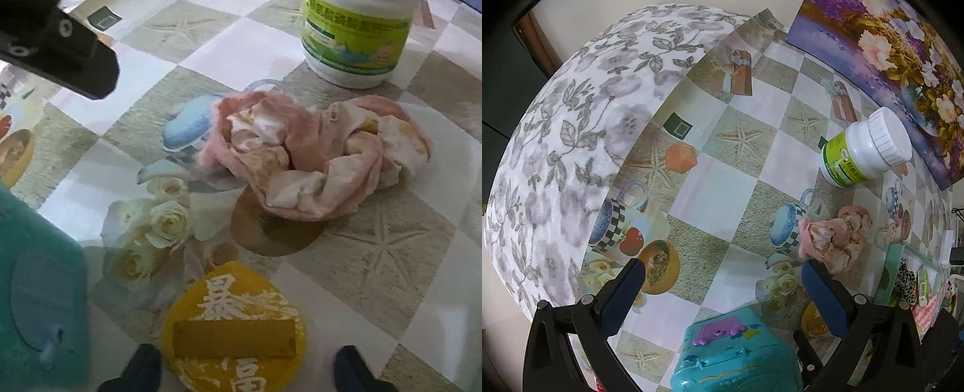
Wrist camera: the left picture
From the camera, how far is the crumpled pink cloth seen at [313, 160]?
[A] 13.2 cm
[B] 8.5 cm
A
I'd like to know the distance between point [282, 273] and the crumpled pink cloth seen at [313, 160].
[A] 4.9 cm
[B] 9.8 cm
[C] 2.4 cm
A
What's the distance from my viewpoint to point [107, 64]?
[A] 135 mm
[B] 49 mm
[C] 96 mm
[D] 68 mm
C
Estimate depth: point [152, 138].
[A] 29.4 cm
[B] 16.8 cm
B
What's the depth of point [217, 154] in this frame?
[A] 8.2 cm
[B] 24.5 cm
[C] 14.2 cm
C
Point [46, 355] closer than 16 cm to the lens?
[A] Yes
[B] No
A
